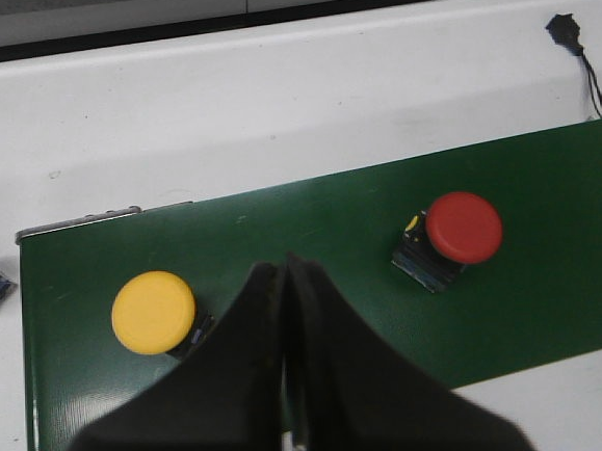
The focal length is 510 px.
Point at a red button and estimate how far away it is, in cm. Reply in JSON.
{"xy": [463, 222], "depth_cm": 28.2}
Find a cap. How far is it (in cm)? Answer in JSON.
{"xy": [153, 311], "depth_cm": 26.0}
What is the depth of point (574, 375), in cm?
37.7
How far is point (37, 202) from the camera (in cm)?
40.6
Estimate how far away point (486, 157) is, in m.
0.358
